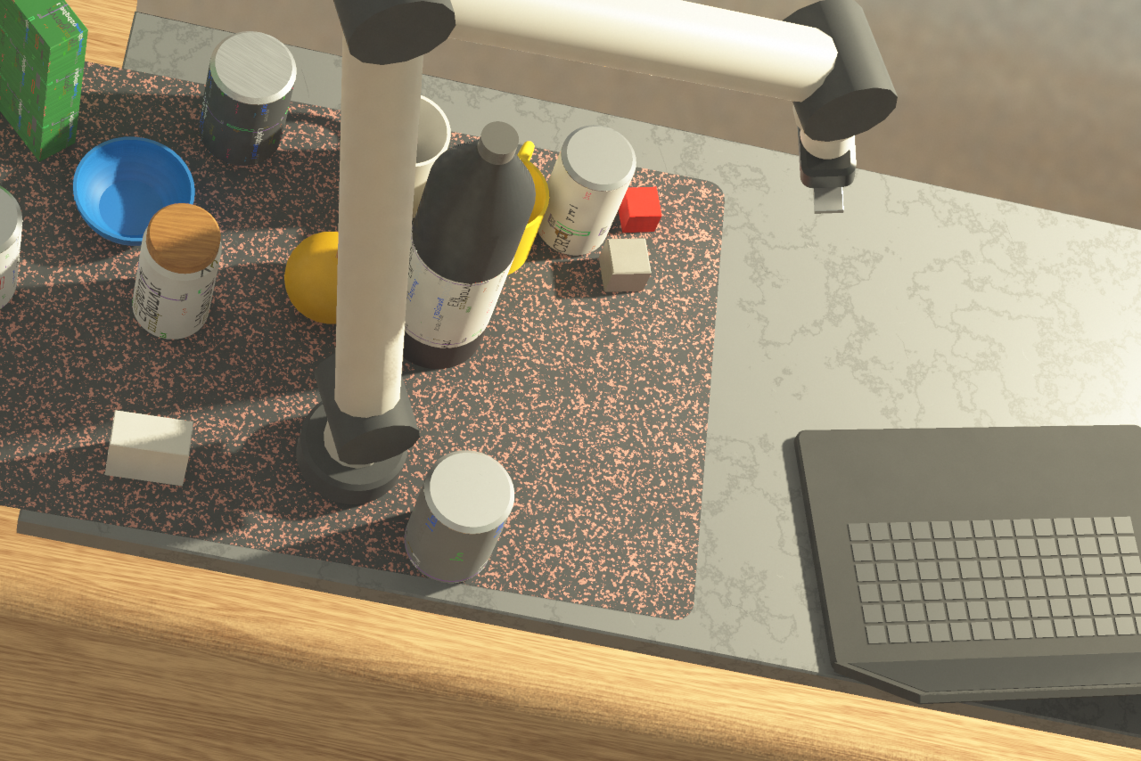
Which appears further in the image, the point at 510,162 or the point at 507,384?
the point at 507,384

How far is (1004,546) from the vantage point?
254.4 centimetres

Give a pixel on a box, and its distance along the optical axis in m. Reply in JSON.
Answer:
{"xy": [149, 447], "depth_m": 2.365}

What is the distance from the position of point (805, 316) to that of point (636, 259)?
6.63 inches

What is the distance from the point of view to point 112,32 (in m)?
3.628

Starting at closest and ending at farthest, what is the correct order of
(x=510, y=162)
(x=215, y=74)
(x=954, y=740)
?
(x=510, y=162) < (x=215, y=74) < (x=954, y=740)

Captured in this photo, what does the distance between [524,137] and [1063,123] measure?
0.575 m

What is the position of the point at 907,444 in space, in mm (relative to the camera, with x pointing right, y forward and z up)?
(296, 2572, -56)

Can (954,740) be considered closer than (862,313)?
No

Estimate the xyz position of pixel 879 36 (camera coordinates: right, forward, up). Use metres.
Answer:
(0.294, 2.785, 0.328)

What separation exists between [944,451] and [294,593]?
39.98 inches

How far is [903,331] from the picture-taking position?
8.655ft

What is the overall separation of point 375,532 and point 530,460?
0.154m

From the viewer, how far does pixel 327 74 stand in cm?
263.4

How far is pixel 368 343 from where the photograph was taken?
2213 millimetres

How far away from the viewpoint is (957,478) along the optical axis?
256.7 cm

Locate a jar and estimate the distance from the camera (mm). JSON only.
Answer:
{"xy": [176, 271], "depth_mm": 2375}

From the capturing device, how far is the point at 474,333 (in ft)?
8.145

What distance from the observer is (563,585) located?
8.047ft
